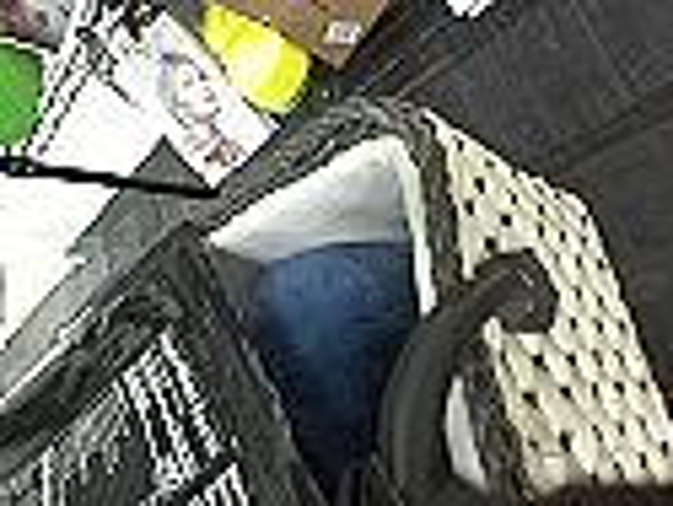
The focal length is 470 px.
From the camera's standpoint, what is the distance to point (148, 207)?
5.326ft

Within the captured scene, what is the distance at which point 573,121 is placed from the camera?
0.719m

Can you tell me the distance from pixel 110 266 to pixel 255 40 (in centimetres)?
137.7

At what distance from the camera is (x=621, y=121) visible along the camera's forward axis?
67.7 cm

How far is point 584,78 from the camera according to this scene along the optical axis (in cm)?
71.1

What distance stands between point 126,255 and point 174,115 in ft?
3.309

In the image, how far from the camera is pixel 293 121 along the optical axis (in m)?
0.865

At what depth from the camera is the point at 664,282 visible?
638mm

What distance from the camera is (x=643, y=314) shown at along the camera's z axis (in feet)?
2.141

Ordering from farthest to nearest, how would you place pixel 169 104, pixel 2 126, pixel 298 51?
pixel 169 104 > pixel 298 51 > pixel 2 126

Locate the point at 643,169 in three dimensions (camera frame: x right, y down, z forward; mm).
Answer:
(414, -113, 658)

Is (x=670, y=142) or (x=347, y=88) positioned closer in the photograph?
(x=670, y=142)

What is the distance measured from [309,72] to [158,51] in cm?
27.1

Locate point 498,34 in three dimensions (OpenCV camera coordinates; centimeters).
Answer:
(26.8, -36.4, 80.0)

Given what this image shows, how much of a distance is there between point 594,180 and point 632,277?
0.478ft

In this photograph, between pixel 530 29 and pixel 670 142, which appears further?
pixel 530 29

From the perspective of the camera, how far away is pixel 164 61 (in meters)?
0.817
